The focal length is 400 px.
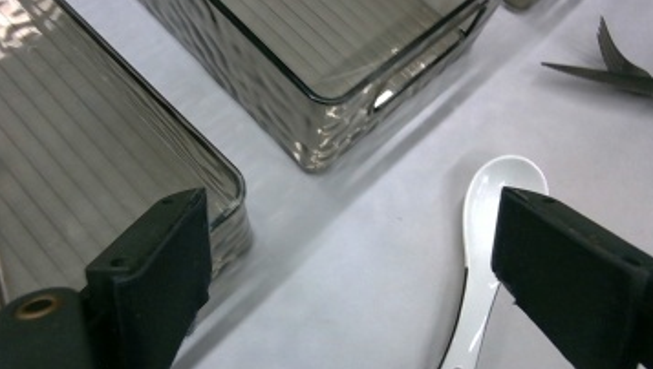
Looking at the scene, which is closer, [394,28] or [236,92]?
[236,92]

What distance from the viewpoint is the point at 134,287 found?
6.3 cm

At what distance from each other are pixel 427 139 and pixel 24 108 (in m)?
0.231

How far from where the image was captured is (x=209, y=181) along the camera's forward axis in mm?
211

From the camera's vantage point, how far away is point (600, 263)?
0.068 metres

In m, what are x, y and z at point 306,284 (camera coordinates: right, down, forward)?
(-0.010, 0.051, 0.203)

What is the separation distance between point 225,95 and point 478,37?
0.560 ft

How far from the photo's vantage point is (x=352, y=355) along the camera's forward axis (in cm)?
19.3

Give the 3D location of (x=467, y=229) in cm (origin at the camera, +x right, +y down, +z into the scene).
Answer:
(7.6, 2.4, 21.6)

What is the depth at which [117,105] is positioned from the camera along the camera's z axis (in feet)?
0.735

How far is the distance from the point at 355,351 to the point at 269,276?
5.6 cm

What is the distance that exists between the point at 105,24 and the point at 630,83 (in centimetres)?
33.8

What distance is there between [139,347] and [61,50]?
0.236 meters

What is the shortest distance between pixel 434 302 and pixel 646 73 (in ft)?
0.726

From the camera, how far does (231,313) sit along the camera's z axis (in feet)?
0.637

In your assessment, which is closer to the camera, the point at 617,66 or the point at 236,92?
the point at 236,92

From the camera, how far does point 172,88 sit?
9.22 inches

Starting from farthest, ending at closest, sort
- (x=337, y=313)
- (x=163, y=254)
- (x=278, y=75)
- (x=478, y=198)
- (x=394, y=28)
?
(x=394, y=28) > (x=478, y=198) > (x=337, y=313) > (x=278, y=75) > (x=163, y=254)

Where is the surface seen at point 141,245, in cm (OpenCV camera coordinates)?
(-3.3, 1.1, 7.1)

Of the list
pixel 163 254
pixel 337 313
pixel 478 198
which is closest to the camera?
pixel 163 254

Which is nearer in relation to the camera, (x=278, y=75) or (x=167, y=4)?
(x=278, y=75)

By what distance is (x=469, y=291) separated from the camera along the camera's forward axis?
0.202 meters

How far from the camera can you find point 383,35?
0.261 m
